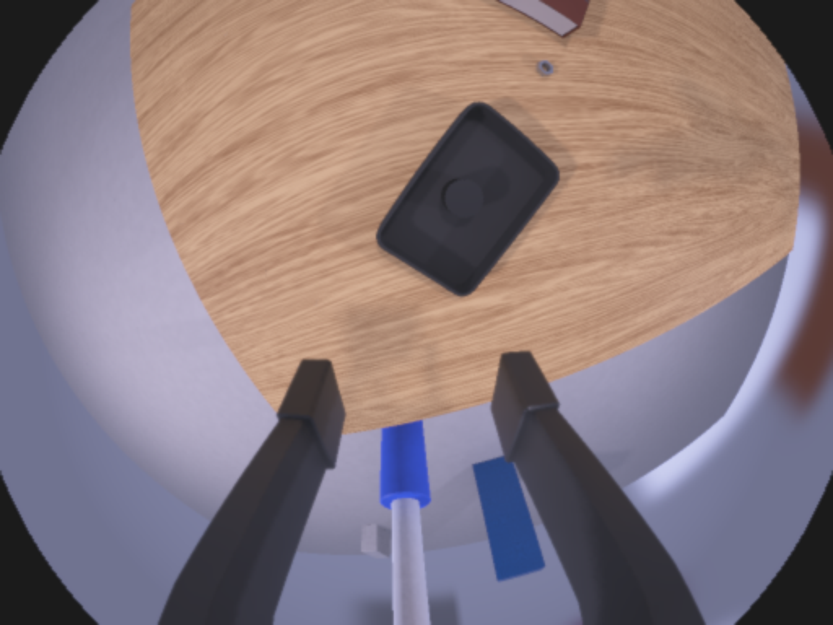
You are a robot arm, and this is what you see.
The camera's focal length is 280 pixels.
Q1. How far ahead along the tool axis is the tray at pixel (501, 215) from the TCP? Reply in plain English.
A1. 15.8 cm.

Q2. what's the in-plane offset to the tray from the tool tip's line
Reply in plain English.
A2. Translate 7.3 cm to the right and 2.9 cm up.

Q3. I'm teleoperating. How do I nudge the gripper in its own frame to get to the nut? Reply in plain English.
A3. 11.1 cm to the right, 16.8 cm up and 16.0 cm forward.

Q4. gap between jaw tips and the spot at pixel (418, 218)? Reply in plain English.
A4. It's 15.8 cm.

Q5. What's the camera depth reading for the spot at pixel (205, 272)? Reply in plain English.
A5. Somewhere near 21.4 cm.

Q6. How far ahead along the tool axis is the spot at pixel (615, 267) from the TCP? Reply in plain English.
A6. Looks like 16.6 cm.

